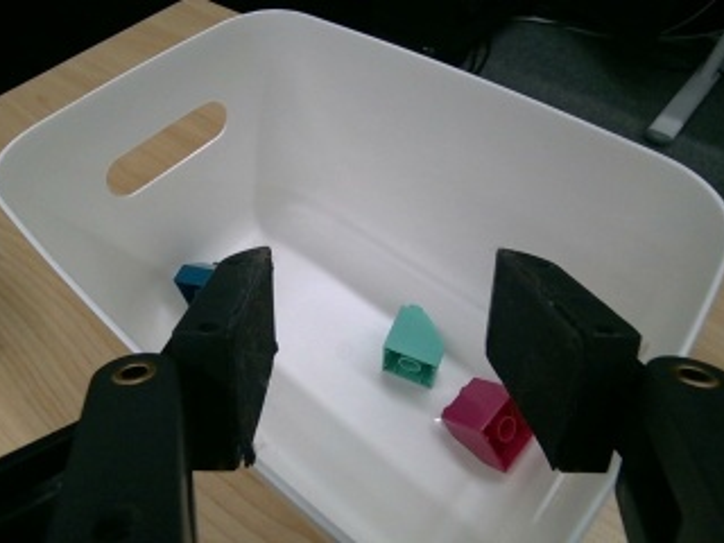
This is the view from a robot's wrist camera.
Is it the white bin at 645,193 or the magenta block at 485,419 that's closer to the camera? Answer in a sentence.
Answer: Between the white bin at 645,193 and the magenta block at 485,419, the one that comes first in depth is the white bin.
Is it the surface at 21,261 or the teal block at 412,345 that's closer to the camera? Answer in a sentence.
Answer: Between the surface at 21,261 and the teal block at 412,345, the one that comes first in depth is the teal block at 412,345.
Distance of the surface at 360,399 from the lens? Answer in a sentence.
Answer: Along the camera's viewing axis, the surface at 360,399 is 285 mm out.
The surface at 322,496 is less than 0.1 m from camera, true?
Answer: no
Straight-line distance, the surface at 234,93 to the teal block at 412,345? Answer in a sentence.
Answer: The distance of the surface at 234,93 from the teal block at 412,345 is about 179 mm.
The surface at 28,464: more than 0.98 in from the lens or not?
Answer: yes
